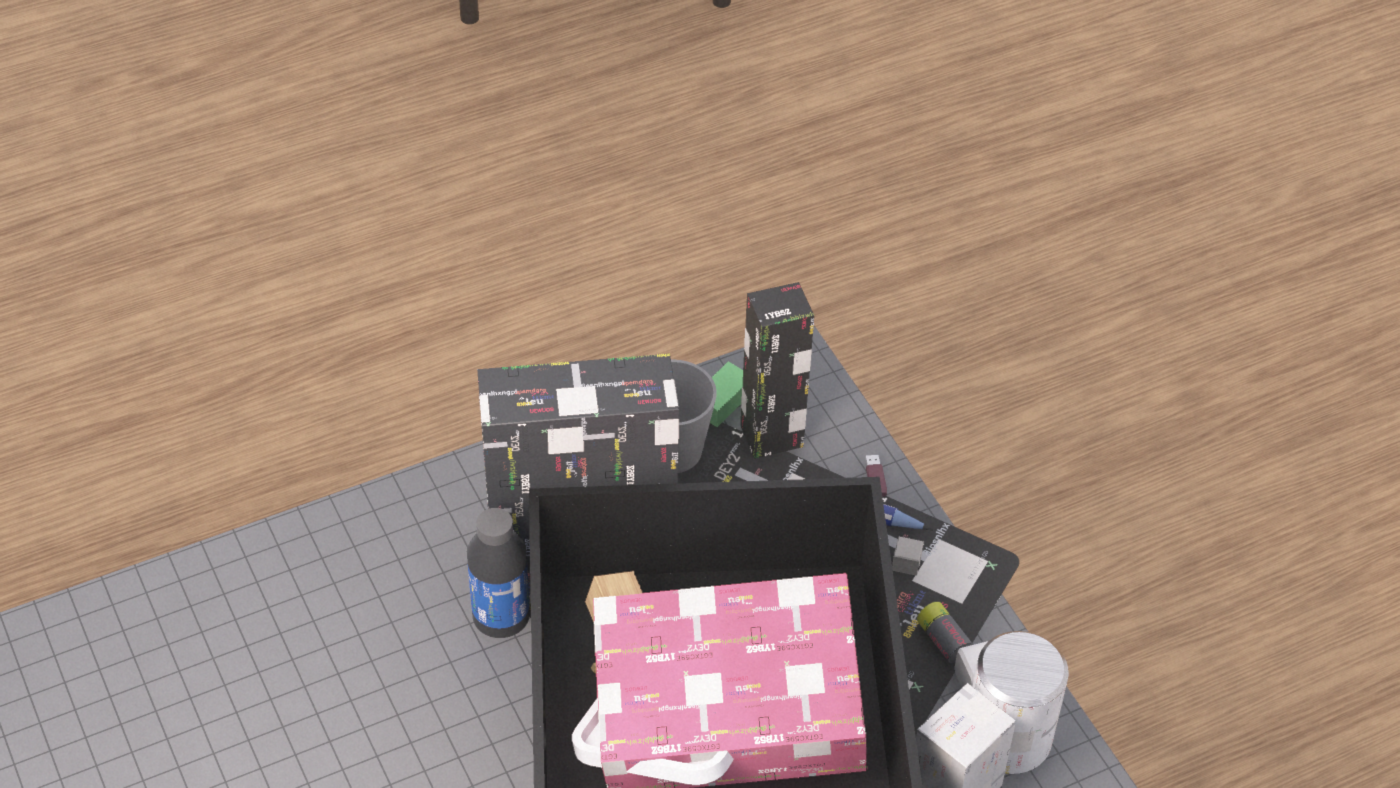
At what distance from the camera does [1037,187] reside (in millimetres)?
3371

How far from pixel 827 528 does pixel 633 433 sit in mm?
207

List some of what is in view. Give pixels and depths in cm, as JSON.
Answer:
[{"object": "can", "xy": [1024, 692], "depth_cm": 192.4}, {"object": "box", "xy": [730, 681], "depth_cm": 191.8}]

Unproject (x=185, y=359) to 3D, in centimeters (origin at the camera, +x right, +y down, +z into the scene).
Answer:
(-67.3, -4.5, 313.0)

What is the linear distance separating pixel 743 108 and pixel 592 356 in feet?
1.719

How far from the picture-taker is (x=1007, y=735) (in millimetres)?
1924

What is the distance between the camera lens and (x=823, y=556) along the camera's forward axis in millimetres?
2120

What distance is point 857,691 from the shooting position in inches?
74.94

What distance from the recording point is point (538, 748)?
1868 millimetres

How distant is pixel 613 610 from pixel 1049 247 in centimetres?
149.1

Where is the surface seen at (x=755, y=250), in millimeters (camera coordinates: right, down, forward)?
(76, -197, 3280)

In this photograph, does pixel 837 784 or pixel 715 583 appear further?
pixel 715 583

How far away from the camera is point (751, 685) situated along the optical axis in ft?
6.280

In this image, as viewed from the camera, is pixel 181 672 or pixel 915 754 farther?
pixel 181 672

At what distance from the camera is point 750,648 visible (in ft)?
6.342

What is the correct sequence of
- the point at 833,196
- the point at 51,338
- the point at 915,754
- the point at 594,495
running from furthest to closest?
the point at 833,196
the point at 51,338
the point at 594,495
the point at 915,754

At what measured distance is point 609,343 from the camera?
124.54 inches

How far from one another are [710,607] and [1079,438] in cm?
122.0
